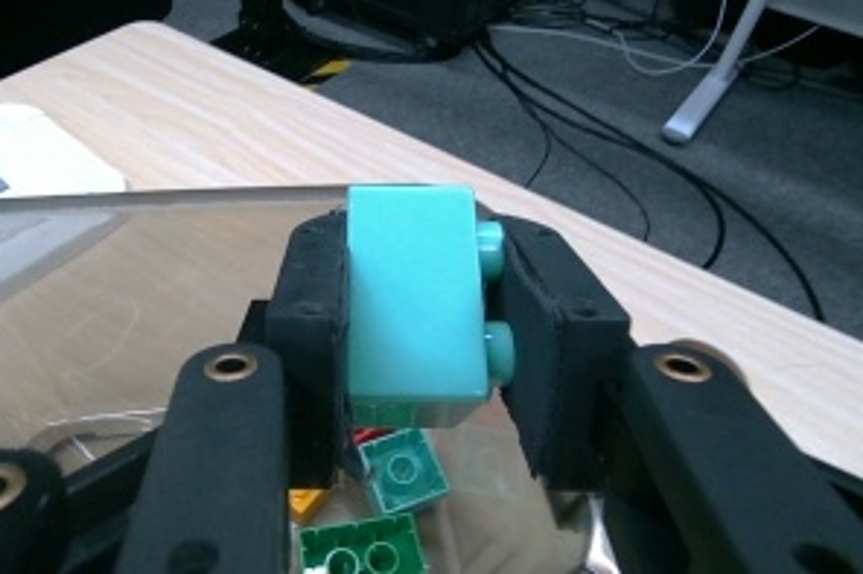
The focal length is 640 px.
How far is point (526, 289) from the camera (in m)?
0.084
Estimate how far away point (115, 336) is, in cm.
28.3
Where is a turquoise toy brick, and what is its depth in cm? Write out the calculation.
Location: (403, 482)
Endpoints: (364, 484), (436, 460)
Size in the image = sqrt((436 - 364)^2 + (484 - 460)^2) = 76 px
Real size: about 3.2 cm
Distance = focal length * real size / size in the image = 640 * 3.2 / 76 = 26.9 cm
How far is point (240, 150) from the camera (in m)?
0.473
